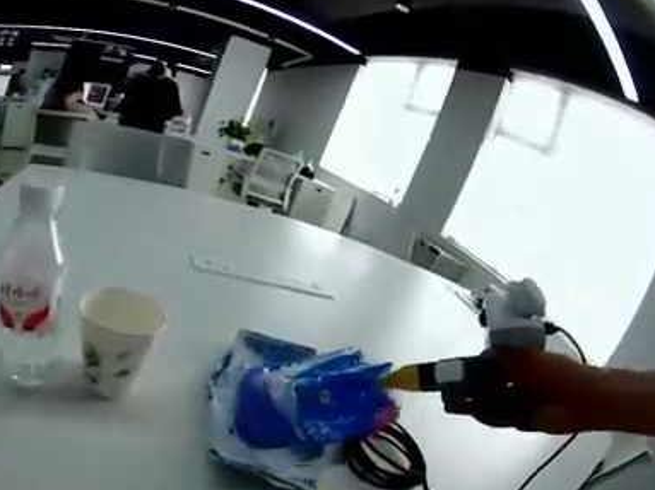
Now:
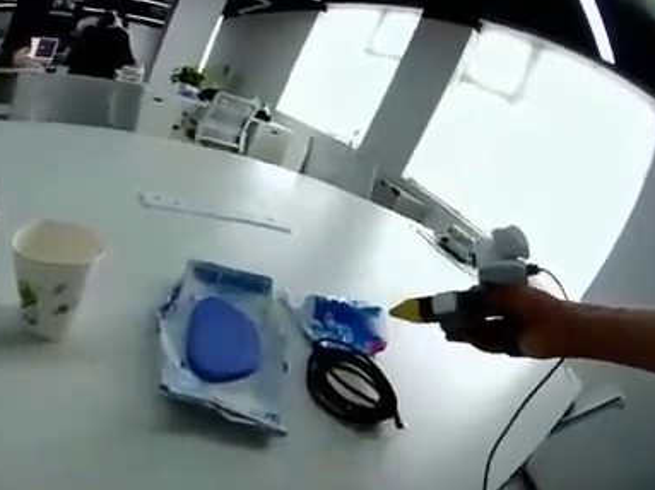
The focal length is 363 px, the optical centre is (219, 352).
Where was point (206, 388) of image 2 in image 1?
[252, 454]
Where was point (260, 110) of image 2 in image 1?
[304, 166]
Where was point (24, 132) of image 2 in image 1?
[83, 186]
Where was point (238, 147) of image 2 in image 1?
[282, 204]
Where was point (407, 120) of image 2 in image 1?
[446, 177]
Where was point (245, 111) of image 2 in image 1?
[289, 168]
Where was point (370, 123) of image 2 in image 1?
[410, 181]
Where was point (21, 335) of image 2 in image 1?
[81, 392]
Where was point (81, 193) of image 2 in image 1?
[136, 253]
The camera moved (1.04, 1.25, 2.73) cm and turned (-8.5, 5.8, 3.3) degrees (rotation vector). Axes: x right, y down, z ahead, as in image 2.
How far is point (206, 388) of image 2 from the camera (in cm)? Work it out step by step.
Same point in image 1: (252, 454)
Lens distortion: small
Without the rotation = (252, 454) rotated by (8.5, -5.8, -3.3) degrees = (219, 397)
Shift in x = 219 - 206 = 13 px
Pixels from centre = 219 - 219 = 0 px
Depth = (focal length * move right - pixels from centre * move ahead) / shift = (363 * 1.04 - 0 * 2.73) / 13 = (377.52 - 0) / 13 = 377.52 / 13 = 29.0 cm
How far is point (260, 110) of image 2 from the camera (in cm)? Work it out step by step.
Same point in image 1: (304, 166)
Lens distortion: too large to triangulate
Depth by eye: about 294.9 cm
